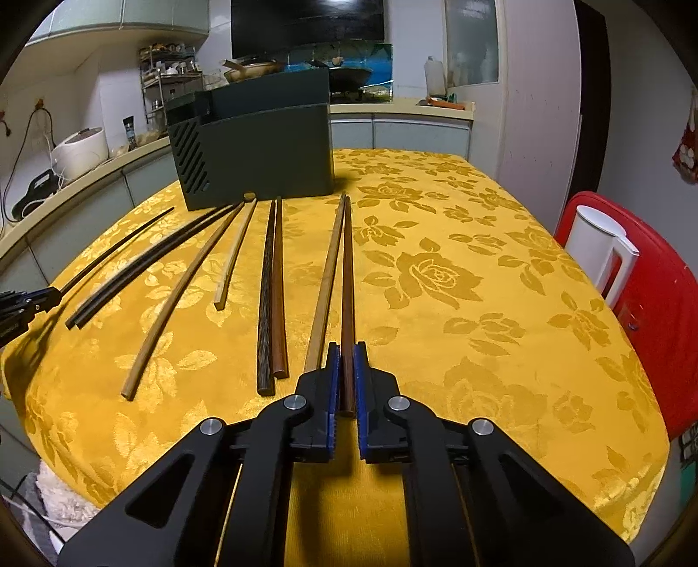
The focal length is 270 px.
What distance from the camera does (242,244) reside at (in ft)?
0.762

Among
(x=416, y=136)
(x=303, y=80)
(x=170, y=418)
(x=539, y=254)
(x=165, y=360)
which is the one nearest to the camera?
(x=170, y=418)

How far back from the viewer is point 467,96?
2.678 ft

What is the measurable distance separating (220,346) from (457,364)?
13.0 centimetres

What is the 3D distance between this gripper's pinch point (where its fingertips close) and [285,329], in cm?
4.3

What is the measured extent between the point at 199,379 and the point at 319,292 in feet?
0.299

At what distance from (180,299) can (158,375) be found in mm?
68

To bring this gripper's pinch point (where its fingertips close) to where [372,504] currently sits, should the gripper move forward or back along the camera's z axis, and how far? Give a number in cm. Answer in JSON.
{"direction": "back", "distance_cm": 5.3}

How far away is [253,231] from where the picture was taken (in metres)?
0.250

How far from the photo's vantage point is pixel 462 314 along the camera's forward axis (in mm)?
153

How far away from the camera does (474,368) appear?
123 mm

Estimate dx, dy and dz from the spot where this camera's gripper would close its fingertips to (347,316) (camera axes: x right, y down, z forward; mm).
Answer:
(-1, -19, 25)

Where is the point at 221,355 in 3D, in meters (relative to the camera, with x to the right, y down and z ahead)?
(-0.070, 0.039, 0.136)

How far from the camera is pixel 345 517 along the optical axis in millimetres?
72

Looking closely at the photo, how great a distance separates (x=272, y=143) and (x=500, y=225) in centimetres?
26.9

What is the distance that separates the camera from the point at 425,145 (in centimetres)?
90.7

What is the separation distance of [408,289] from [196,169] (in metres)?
0.300

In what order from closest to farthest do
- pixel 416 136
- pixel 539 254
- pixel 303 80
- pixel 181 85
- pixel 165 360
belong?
pixel 165 360 → pixel 539 254 → pixel 303 80 → pixel 416 136 → pixel 181 85

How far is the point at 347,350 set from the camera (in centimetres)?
13.4

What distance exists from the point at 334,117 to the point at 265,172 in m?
0.779

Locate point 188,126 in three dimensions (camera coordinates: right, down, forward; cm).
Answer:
(-19.4, -19.6, 24.5)

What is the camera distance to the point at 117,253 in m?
0.248

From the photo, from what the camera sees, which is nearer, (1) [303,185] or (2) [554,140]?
(1) [303,185]

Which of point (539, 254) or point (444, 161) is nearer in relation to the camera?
point (539, 254)

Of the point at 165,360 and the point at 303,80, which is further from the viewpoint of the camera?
the point at 303,80

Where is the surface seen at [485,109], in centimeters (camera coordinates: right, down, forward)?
(47.3, -60.3, 67.8)

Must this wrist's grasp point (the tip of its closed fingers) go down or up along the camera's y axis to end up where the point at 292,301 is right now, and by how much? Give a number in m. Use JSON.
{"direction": "up", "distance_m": 0.027}
